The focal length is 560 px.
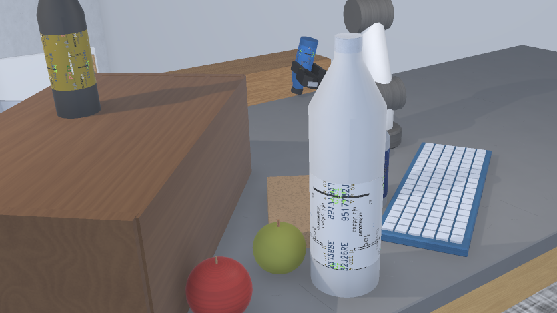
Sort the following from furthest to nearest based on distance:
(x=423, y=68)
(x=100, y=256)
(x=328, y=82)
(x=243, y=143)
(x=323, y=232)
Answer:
1. (x=423, y=68)
2. (x=243, y=143)
3. (x=323, y=232)
4. (x=328, y=82)
5. (x=100, y=256)

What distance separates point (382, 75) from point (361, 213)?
0.490m

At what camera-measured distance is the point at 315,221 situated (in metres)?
0.664

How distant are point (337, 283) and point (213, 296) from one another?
0.156 meters

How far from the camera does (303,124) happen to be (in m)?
1.237

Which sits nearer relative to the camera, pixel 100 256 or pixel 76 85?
pixel 100 256

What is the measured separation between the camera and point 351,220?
63.7 centimetres

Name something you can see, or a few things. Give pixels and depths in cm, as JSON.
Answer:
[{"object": "keyboard", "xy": [437, 199], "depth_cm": 86.7}, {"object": "bottle", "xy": [346, 174], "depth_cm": 61.4}]

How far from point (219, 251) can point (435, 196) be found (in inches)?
13.86

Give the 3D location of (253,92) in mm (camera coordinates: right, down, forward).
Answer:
(-115, -291, 2551)

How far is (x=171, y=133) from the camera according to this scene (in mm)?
709

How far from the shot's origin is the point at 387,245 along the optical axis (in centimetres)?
78.3

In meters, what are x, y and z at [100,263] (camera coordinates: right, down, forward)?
(-0.170, 0.102, 0.533)

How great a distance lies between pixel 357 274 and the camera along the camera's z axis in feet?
2.192

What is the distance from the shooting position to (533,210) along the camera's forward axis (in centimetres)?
85.7

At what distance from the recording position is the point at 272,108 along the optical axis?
1.344 m

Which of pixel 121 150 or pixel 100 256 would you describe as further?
pixel 121 150

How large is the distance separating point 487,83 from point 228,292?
3.640 ft
